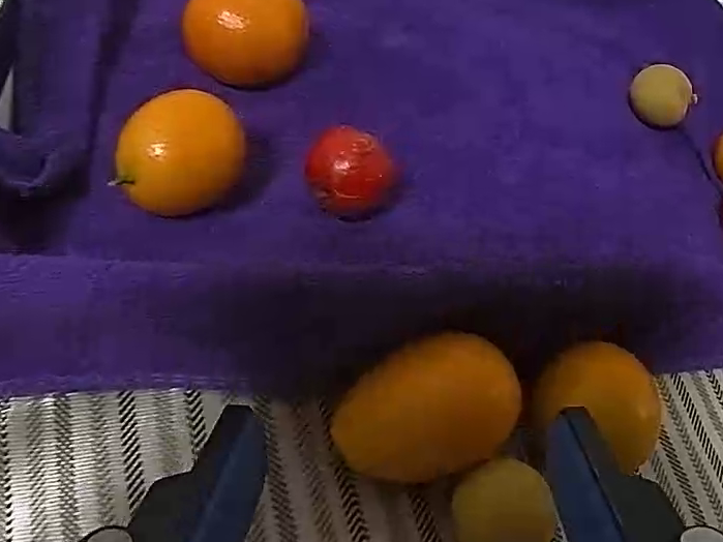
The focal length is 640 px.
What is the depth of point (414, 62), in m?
0.23
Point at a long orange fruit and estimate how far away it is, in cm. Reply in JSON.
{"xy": [423, 405], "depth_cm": 12.9}
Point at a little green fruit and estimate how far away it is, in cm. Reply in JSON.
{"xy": [661, 94], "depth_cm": 24.5}
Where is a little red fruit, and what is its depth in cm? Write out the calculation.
Location: (350, 172)
Edges: (316, 139), (382, 205)
Size in the image = √((382 - 316)² + (205 - 139)²) = 93 px
True size ≈ 2.5 cm
Distance = focal length · true size / size in the image = 640 · 2.5 / 93 = 17.2 cm
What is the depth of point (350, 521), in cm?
13.4
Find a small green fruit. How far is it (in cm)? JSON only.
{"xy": [501, 511], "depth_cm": 12.5}
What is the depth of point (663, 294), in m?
0.15
